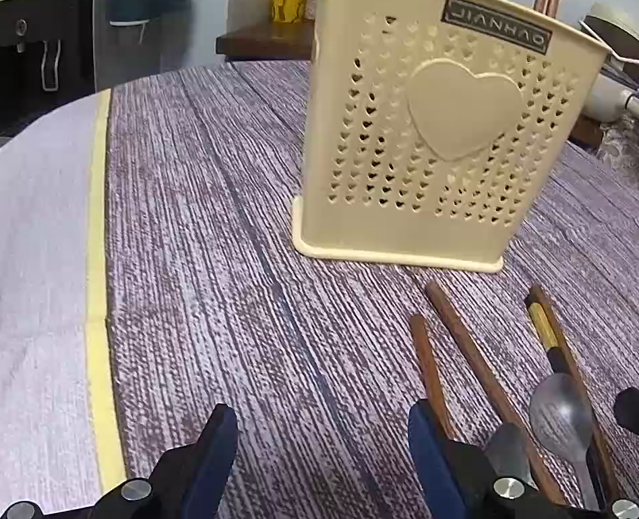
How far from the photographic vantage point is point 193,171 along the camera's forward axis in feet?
0.924

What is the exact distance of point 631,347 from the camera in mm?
209

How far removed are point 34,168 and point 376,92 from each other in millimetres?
270

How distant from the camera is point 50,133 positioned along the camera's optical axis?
0.316 meters

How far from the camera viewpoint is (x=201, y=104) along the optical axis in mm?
388

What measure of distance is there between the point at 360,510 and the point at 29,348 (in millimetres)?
161

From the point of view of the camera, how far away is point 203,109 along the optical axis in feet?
1.230

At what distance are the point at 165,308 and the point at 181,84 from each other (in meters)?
0.356

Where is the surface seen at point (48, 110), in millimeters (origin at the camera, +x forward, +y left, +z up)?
(659, 534, 312)

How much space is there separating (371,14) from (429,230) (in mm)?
120

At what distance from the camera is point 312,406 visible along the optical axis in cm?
15.9

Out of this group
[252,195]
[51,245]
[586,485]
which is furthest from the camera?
[252,195]

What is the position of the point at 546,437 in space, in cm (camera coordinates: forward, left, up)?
(15.2, -10.2, -7.7)

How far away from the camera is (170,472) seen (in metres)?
0.078

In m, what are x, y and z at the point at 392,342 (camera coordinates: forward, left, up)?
(0.190, -0.034, -0.039)

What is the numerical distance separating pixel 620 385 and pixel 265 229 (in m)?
0.231

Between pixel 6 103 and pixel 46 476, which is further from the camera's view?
pixel 6 103

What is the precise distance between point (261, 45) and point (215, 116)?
45.6cm

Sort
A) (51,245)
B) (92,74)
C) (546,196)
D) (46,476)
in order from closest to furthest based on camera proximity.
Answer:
(46,476), (51,245), (546,196), (92,74)

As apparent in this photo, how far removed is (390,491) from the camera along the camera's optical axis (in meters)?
0.134

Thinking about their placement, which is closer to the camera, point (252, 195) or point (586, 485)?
point (586, 485)

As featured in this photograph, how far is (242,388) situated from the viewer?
16.0 centimetres

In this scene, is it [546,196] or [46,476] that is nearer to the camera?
[46,476]
